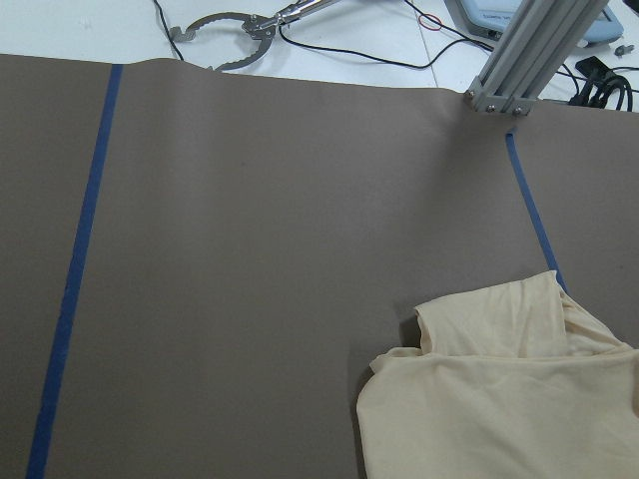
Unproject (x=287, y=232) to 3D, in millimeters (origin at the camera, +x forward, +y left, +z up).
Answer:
(384, 27, 8)

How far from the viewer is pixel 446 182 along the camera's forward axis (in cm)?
44.5

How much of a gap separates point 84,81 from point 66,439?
0.310 metres

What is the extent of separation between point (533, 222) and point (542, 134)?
4.92 inches

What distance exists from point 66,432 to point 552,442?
320 mm

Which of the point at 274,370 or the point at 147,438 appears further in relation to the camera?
the point at 274,370

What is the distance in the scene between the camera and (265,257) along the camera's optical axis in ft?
1.209

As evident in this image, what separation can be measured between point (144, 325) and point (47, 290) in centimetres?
7.2

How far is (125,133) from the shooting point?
1.327 ft

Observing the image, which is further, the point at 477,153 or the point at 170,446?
the point at 477,153

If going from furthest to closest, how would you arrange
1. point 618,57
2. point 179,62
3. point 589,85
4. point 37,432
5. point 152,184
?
point 618,57 > point 589,85 > point 179,62 > point 152,184 > point 37,432

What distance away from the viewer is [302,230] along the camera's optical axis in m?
0.388

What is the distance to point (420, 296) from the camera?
37.8 centimetres

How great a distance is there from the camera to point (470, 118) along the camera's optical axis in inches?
19.54

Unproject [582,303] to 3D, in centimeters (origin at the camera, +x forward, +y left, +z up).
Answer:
(40.4, -22.9, -5.4)

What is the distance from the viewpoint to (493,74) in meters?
0.466

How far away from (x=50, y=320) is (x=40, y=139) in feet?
0.539

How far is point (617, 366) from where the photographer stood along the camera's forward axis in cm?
36.2

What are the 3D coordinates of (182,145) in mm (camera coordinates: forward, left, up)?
(409, 121, 85)

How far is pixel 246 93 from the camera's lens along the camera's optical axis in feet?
1.492

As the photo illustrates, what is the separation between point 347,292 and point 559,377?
0.171 meters

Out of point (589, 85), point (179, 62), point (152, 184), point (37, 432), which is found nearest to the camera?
point (37, 432)

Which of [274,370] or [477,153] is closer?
[274,370]
